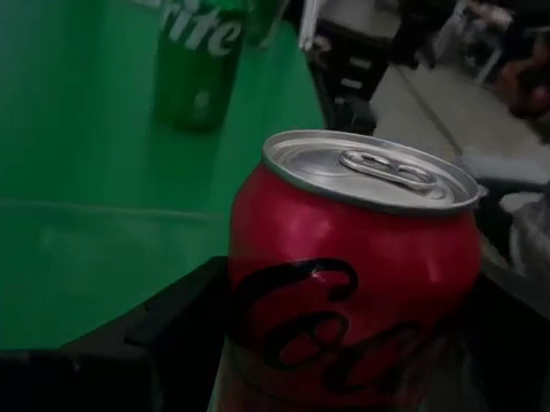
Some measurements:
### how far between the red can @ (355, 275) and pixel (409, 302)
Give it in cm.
1.3 centimetres

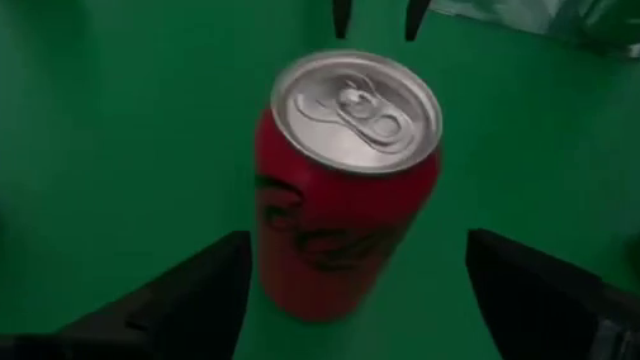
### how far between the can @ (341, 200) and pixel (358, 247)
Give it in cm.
2.4 centimetres

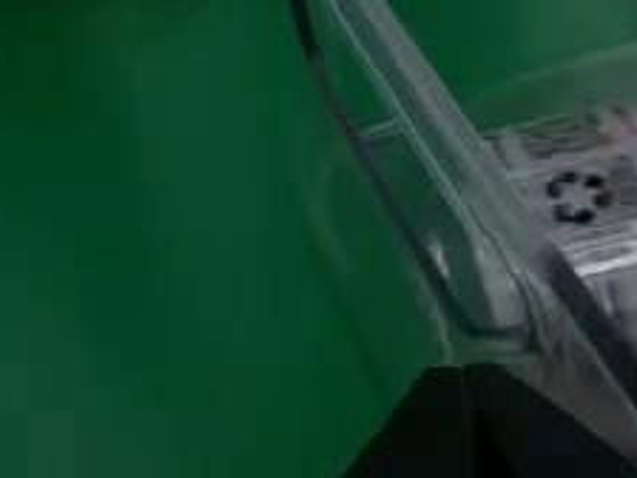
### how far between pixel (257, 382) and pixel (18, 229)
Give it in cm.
7.4 centimetres

